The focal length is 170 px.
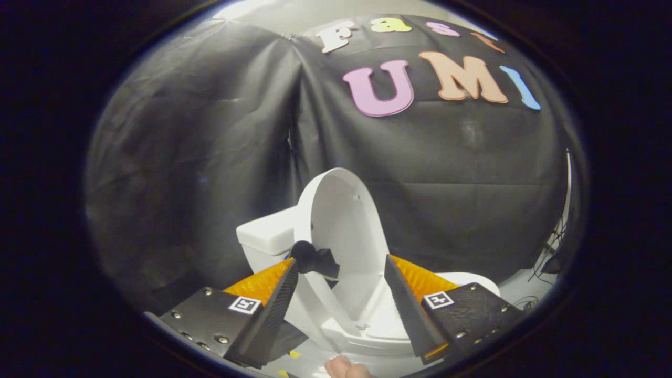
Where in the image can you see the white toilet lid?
(342,210)

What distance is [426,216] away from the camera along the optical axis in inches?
25.23

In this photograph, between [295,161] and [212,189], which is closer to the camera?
[212,189]

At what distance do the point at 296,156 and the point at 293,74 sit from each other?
20.37 inches

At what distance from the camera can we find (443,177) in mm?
581

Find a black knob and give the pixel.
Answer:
[315, 259]

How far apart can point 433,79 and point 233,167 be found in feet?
2.866

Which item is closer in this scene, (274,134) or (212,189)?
(212,189)

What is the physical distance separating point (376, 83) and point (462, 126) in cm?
43.4

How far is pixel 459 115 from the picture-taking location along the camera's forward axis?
1.601 ft

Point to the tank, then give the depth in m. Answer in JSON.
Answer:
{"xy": [268, 236], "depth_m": 0.235}

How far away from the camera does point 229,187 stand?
47.5 cm

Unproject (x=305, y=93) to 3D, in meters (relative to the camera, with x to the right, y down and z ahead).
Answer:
(-0.182, -0.605, 0.724)

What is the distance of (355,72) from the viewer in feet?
2.097

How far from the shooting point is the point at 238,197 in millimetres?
495

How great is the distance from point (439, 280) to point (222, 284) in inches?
25.61

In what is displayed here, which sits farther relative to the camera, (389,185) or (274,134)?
(389,185)

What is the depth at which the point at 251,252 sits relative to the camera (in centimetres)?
26.3

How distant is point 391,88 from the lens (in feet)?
1.934

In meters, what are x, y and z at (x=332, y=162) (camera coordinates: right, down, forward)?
(-0.038, -0.179, 0.790)
